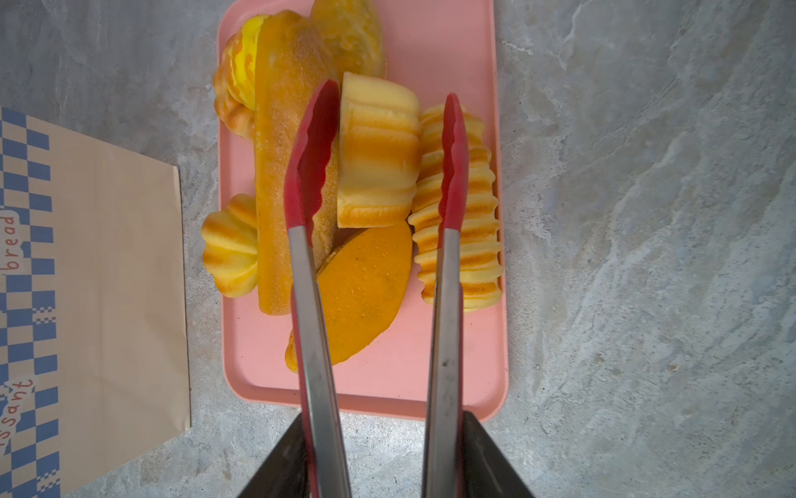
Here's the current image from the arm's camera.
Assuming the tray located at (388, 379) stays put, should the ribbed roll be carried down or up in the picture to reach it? Down
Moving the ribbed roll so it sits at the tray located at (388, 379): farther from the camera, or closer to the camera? Farther
